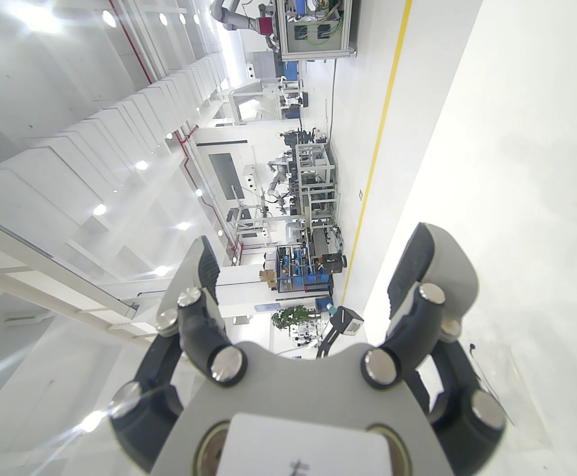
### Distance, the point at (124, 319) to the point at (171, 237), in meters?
3.343 meters

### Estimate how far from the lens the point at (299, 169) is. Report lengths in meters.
4.121 meters

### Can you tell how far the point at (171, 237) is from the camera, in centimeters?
814.9 centimeters

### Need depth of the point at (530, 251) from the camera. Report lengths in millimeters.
200 millimeters

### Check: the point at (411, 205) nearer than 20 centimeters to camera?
nope

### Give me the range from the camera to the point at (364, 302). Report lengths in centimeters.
304.2 centimeters

